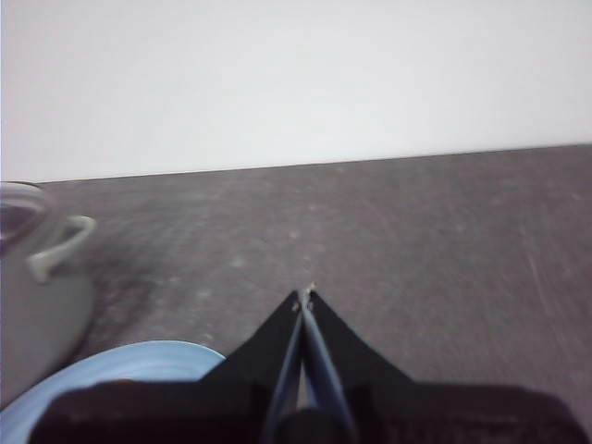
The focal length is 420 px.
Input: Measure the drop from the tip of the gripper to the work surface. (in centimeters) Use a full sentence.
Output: The tool tip's height over the work surface is 18.1 cm.
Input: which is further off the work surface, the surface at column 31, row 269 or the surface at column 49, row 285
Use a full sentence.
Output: The one that's higher is the surface at column 31, row 269.
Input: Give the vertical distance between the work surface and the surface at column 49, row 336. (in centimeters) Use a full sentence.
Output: Measured up from the work surface, the surface at column 49, row 336 is at 5.3 cm.
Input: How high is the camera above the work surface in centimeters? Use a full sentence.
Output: The camera is 26.6 cm above the work surface.
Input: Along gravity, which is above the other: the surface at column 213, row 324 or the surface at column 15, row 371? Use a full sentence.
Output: Of the surface at column 213, row 324 and the surface at column 15, row 371, the surface at column 15, row 371 is higher.
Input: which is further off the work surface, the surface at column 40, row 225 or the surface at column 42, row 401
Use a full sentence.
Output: Of the surface at column 40, row 225 and the surface at column 42, row 401, the surface at column 40, row 225 is higher.
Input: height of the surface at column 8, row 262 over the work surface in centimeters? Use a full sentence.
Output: Measured up from the work surface, the surface at column 8, row 262 is at 12.5 cm.
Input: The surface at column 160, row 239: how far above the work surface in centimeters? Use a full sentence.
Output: The surface at column 160, row 239 is 0.0 cm above the work surface.
